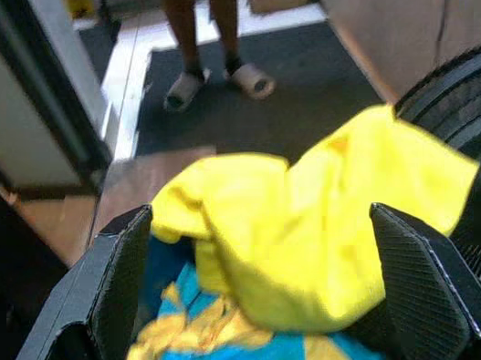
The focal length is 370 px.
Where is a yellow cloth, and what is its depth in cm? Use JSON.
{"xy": [282, 233], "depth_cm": 34.3}
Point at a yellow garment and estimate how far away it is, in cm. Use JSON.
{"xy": [222, 324], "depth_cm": 40.9}
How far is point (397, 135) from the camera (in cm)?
34.2
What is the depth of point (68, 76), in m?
1.062
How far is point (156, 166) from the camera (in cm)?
122.2
